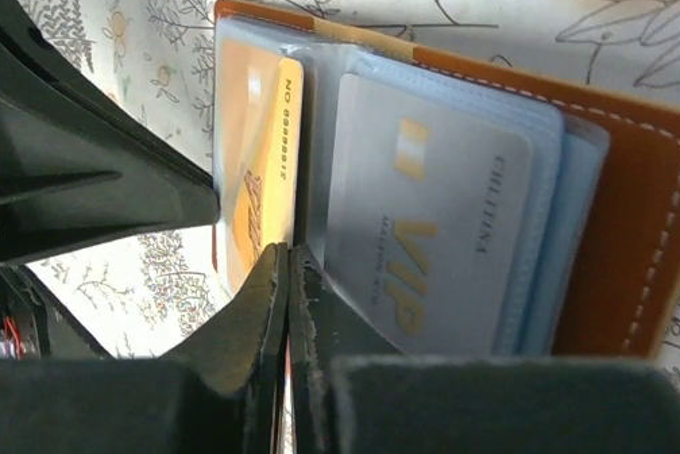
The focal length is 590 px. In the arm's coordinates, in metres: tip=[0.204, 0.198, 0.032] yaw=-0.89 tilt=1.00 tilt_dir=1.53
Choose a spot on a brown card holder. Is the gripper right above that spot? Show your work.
Brown card holder: pixel (663, 169)
Where the gripper would land: (368, 227)
Error right in the picture ≈ 0.074 m
Error up in the picture ≈ 0.034 m
Picture right, in the arm's axes = (cos(yaw), sin(yaw)) = (cos(-0.89), sin(-0.89)) = (0.629, -0.777)
Picture up, in the arm's axes = (-sin(yaw), cos(yaw)) = (0.777, 0.629)
Move = error right × picture right + error up × picture up = 0.074 × (0.629, -0.777) + 0.034 × (0.777, 0.629) = (0.073, -0.036) m
New position = tip + move = (0.204, 0.198) + (0.073, -0.036) = (0.277, 0.162) m
Distance to move = √(0.073² + (-0.036)²) = 0.081 m
Lined up (within 0.02 m)? 0.081 ≥ 0.02, so no
